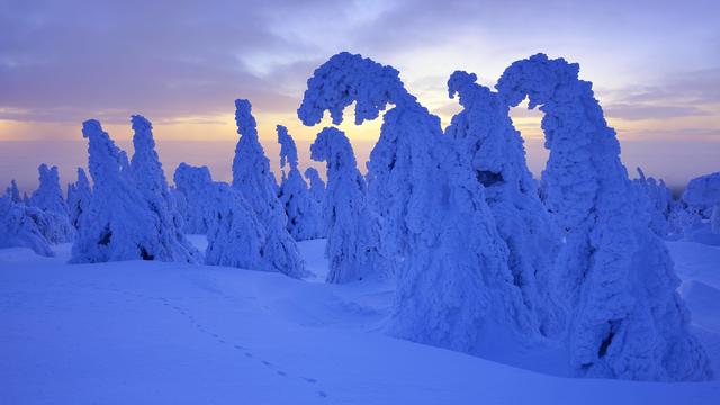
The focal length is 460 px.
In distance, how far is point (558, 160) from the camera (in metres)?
8.88

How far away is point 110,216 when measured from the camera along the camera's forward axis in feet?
70.9

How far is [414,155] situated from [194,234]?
4177cm

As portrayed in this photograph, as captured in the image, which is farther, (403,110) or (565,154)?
(403,110)

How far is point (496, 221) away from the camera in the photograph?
1362 centimetres

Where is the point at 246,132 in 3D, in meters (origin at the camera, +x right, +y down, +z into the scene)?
(-7.47, -4.65, 30.47)

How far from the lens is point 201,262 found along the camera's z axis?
27.2 meters

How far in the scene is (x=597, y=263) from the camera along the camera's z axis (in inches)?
328

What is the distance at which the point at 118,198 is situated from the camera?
21.4 m

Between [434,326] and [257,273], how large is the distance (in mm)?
11490

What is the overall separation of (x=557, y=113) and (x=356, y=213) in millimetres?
16384

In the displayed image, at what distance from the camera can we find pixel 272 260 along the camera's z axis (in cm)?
2528

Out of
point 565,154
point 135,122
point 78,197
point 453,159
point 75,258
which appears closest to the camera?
point 565,154

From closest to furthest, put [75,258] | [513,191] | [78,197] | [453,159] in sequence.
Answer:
[453,159] → [513,191] → [75,258] → [78,197]

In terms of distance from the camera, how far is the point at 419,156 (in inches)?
445

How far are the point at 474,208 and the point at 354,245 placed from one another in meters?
13.5

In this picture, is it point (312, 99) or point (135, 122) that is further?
point (135, 122)

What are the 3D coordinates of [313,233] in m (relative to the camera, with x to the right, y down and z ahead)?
(-4.43, 2.94, 43.75)

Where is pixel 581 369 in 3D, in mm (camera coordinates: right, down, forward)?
(4114, 3109, 8578)

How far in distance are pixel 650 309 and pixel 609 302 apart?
85 cm

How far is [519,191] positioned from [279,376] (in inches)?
413

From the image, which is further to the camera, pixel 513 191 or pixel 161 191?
pixel 161 191

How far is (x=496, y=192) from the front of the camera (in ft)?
45.9
